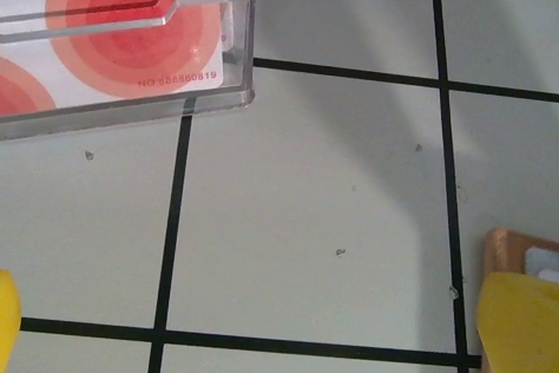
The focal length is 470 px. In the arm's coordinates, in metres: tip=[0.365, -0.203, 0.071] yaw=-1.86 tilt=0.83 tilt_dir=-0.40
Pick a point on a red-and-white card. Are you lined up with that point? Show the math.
Red-and-white card: pixel (101, 18)
Spot straight below the gripper: (222, 298)
Error right in the picture ≈ -0.041 m
Error up in the picture ≈ 0.079 m
Picture right, in the arm's axes = (cos(yaw), sin(yaw)) = (cos(-1.86), sin(-1.86)) = (-0.285, -0.958)
Picture up, in the arm's axes = (-sin(yaw), cos(yaw)) = (0.958, -0.285)
Move = error right × picture right + error up × picture up = -0.041 × (-0.285, -0.958) + 0.079 × (0.958, -0.285) = (0.087, 0.017) m
New position = tip + move = (0.365, -0.203) + (0.087, 0.017) = (0.452, -0.186) m
Length of the move = √(0.087² + 0.017²) = 0.089 m
Lined up (within 0.02 m)? 0.089 ≥ 0.02, so no
